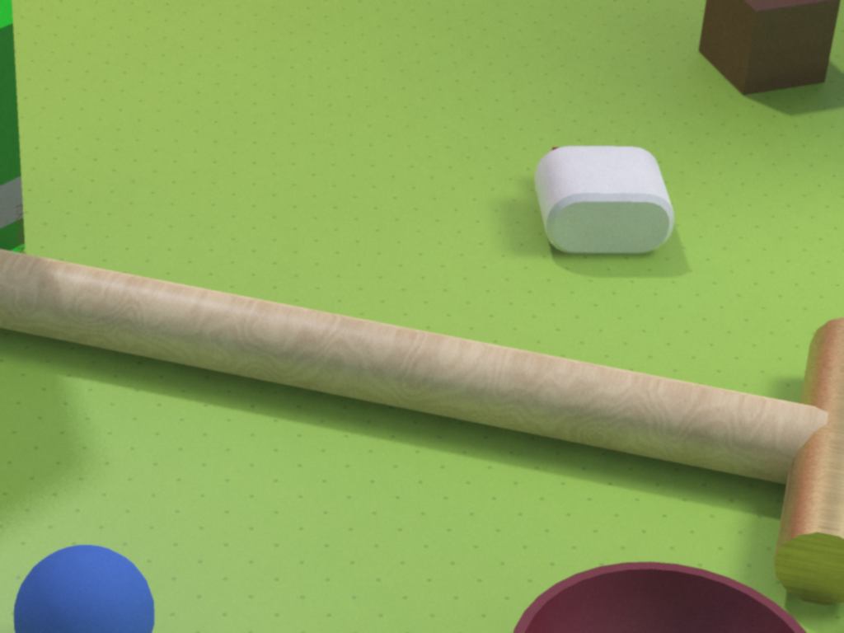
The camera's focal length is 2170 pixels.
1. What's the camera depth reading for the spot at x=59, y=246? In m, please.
Approximately 0.749 m
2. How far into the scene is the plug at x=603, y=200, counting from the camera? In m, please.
Approximately 0.750 m
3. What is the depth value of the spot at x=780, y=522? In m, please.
Approximately 0.653 m
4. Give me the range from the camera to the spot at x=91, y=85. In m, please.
Approximately 0.840 m
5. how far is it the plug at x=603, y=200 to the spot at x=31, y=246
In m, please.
Approximately 0.198 m
